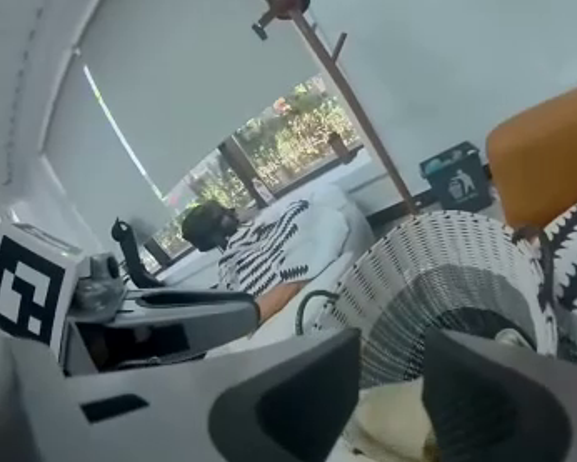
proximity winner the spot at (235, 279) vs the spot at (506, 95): the spot at (506, 95)
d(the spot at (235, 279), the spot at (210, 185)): 99.2 centimetres
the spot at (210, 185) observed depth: 202.9 centimetres
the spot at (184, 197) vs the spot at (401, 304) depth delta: 165.9 centimetres
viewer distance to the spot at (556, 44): 45.2 centimetres
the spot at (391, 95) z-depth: 96.5 centimetres
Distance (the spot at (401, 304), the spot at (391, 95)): 91.3 centimetres
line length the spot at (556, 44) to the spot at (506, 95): 32.2 centimetres
